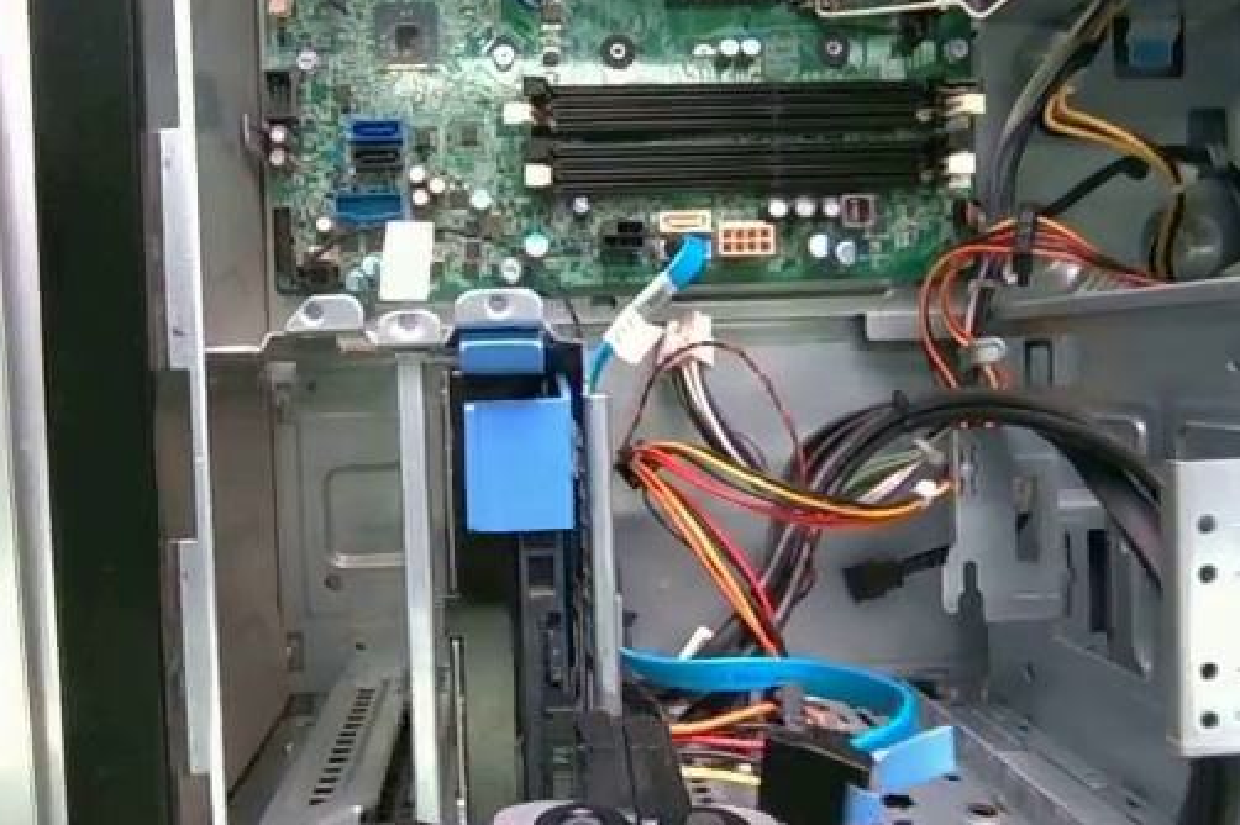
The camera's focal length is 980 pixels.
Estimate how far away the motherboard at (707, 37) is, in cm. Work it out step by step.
Physical size ≈ 24.4 cm
Edges: (265, 37), (971, 37)
Size in the image = 971 - 265 = 706 px
Distance from the camera = focal length × physical size / size in the image = 980 × 24.4 / 706 = 33.9 cm
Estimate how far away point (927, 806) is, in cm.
26.7
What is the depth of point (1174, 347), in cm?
24.4
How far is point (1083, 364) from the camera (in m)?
0.283
